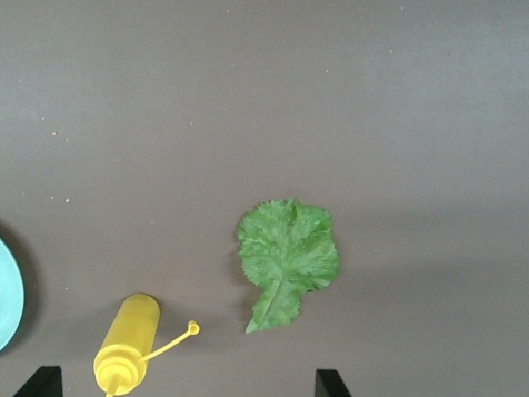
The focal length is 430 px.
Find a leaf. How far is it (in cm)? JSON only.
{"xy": [289, 254], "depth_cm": 49.9}
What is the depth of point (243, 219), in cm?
50.1
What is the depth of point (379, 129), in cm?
48.4
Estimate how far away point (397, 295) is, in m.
0.522
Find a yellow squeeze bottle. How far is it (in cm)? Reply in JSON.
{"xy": [123, 356], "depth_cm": 38.1}
